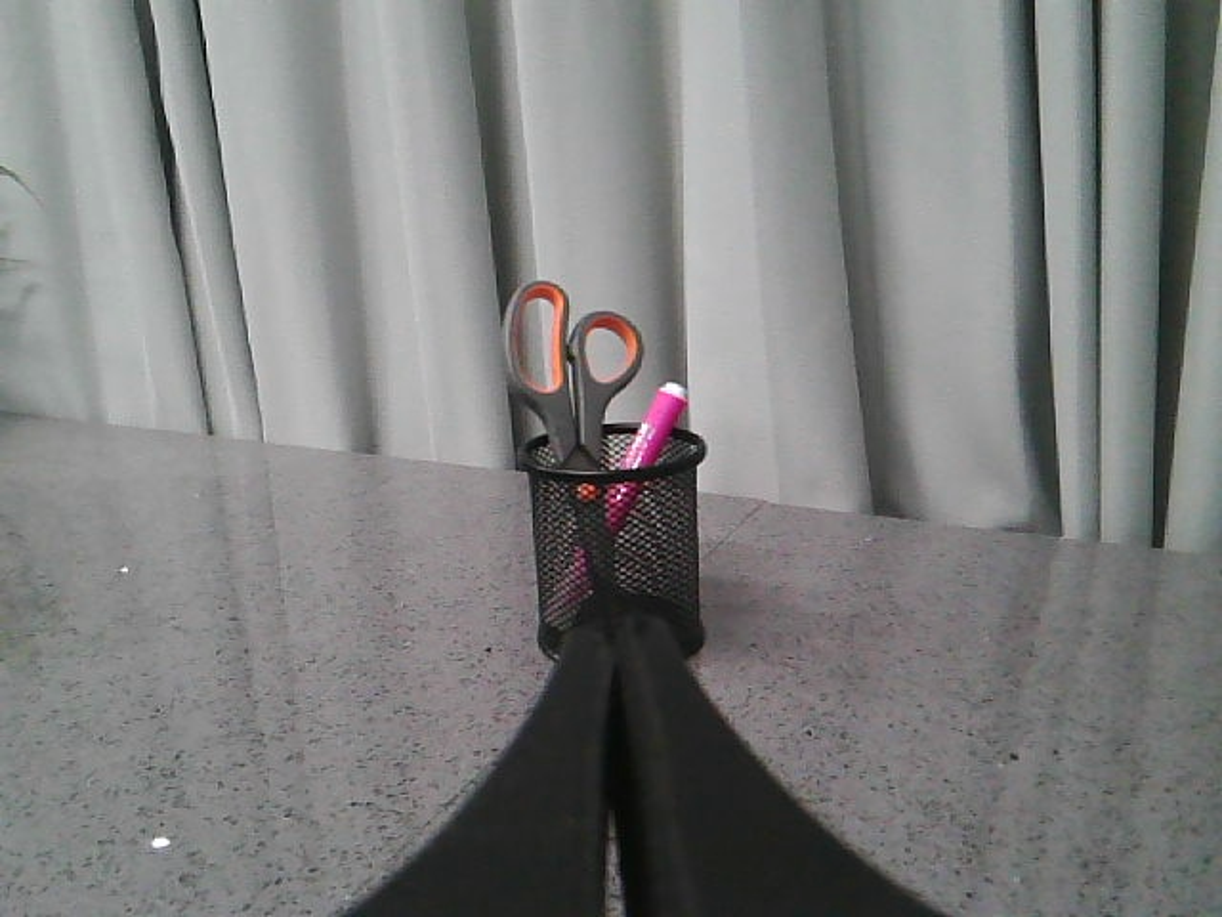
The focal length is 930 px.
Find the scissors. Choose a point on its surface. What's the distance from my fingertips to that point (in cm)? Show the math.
Where the fingertips would meet: at (623, 693), depth ~ 11.7 cm
Scissors: at (569, 400), depth ~ 46.7 cm
Ahead = object depth - fingertip depth = 46.7 - 11.7 = 35.0 cm
Right of the fingertips ~ -2.5 cm
Down from the fingertips ~ -5.1 cm
Straight-line distance = sqrt(ahead**2 + right**2 + down**2) = sqrt(35.0**2 + (-2.5)**2 + (-5.1)**2) = 35.5 cm
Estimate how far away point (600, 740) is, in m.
0.084
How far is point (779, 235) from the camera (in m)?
0.607
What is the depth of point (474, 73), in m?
0.715
